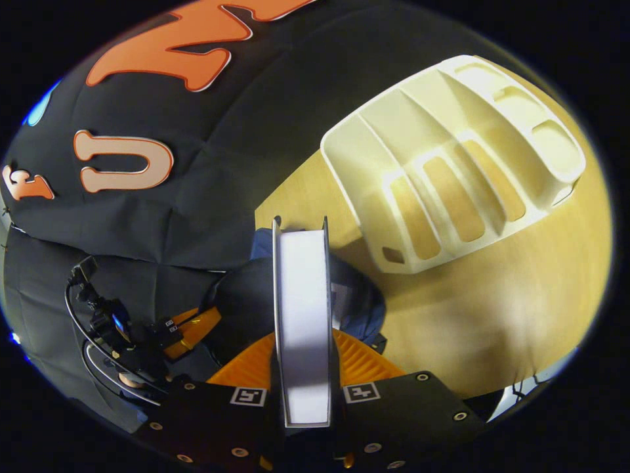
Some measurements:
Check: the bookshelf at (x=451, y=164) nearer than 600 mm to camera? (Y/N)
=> Y.
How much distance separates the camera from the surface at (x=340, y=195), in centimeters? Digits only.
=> 51.8
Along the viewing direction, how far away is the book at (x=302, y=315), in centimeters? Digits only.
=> 11.0
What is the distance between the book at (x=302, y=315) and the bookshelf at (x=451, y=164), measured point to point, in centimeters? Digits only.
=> 40.4
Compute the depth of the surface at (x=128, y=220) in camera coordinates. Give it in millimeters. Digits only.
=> 542
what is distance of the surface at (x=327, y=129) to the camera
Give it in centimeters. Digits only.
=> 50.8
